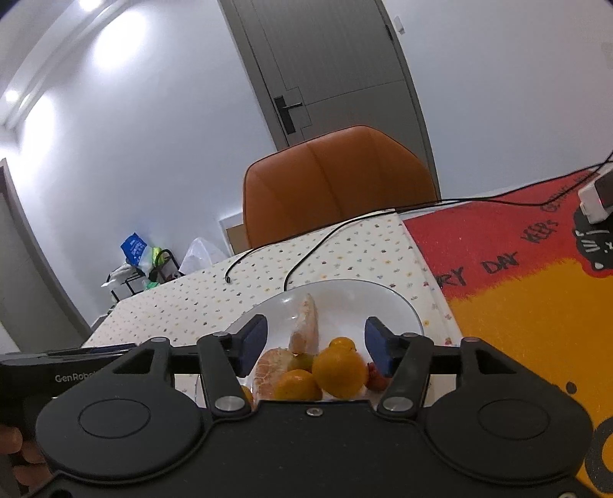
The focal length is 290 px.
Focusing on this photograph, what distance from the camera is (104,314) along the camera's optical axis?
221.9 centimetres

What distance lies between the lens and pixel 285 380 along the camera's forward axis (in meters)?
0.207

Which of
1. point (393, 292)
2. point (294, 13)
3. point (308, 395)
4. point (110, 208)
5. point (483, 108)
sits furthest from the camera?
point (110, 208)

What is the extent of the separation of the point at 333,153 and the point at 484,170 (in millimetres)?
734

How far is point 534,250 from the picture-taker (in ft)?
0.915

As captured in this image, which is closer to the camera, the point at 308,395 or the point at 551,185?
the point at 308,395

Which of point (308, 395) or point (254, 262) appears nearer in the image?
point (308, 395)

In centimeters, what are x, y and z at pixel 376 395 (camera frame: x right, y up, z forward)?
(4.8, -11.0, 19.9)

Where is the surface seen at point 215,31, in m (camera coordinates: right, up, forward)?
(-0.587, 1.316, 1.240)

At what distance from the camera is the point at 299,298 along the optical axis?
1.025 ft

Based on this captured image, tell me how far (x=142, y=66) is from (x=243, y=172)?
1046 mm

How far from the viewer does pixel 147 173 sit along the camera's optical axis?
164.3 cm

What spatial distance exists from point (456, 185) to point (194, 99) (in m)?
1.585

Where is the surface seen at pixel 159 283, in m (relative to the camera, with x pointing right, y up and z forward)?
(-0.999, -0.191, 1.652)

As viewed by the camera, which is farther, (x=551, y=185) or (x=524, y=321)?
(x=551, y=185)

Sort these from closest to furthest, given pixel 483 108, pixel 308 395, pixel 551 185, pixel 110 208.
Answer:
pixel 308 395
pixel 551 185
pixel 483 108
pixel 110 208

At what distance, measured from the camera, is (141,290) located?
77.39 inches

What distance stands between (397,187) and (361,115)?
1025 mm

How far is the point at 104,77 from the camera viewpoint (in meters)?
1.301

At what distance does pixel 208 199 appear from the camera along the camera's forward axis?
1.726 metres

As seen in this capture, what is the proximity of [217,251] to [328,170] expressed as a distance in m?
1.257

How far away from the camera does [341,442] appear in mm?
46

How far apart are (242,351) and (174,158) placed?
1.850 metres
